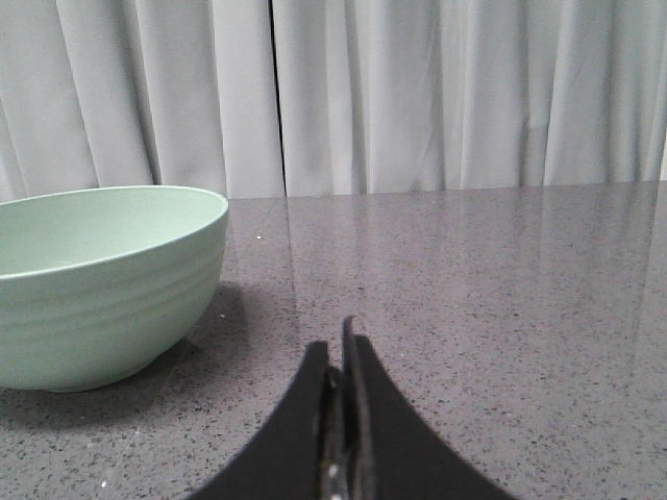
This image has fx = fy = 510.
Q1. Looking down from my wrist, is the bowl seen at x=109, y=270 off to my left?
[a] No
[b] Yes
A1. b

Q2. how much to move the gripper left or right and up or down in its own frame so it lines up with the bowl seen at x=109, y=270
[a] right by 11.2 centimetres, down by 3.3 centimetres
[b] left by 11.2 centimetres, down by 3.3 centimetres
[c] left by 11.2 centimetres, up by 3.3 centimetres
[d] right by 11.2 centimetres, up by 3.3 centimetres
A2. b

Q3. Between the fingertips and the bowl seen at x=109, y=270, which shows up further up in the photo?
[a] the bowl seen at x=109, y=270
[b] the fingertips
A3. a

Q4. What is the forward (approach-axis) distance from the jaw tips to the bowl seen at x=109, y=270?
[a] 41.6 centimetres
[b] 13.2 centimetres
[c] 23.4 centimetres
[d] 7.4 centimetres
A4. b

